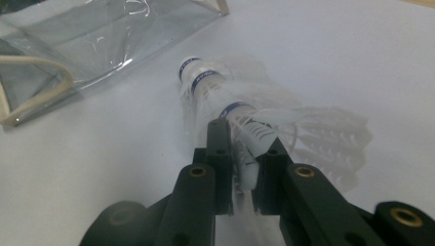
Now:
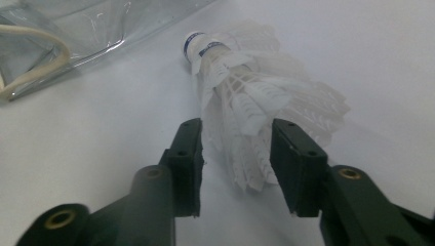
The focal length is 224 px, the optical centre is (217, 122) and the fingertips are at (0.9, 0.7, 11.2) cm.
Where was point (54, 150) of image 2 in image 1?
[56, 175]
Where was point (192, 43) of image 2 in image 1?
[186, 70]
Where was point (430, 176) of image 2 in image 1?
out of view
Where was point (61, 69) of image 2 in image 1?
[64, 93]
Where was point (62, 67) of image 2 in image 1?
[65, 91]
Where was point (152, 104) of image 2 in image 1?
[151, 127]
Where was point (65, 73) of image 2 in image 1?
[68, 97]
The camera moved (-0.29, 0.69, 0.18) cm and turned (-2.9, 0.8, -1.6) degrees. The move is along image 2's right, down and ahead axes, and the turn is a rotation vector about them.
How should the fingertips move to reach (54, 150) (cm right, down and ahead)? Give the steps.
Match in image 1: (56, 175)
Lens distortion: small
Without the rotation = (56, 175) rotated by (2.9, -0.8, 1.6) degrees = (52, 159)
Shift in y = 159 - 150 = 9 px, too small to triangulate
Depth by eye: about 15.4 cm
Right of the camera = (x - centre x) * depth / focal length = (54 - 217) * 15.4 / 224 = -11.2 cm
Down from the camera = (y - centre y) * depth / focal length = (150 - 122) * 15.4 / 224 = 1.9 cm
Offset = (right, down, depth) - fingertips = (-11.2, 1.9, 15.4) - (0.9, 0.7, 11.2) = (-12.1, 1.2, 4.2) cm
Would the fingertips close on that exact spot? no
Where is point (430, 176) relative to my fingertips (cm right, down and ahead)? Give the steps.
Match in image 1: out of view, so can't triangulate
Depth by eye: about 11.8 cm
Right of the camera = (x - centre x) * depth / focal length = (430 - 217) * 11.8 / 224 = 11.2 cm
Down from the camera = (y - centre y) * depth / focal length = (176 - 122) * 11.8 / 224 = 2.8 cm
Offset = (right, down, depth) - fingertips = (11.2, 2.8, 11.8) - (0.9, 0.7, 11.2) = (10.3, 2.1, 0.6) cm
Would the fingertips close on that exact spot? no
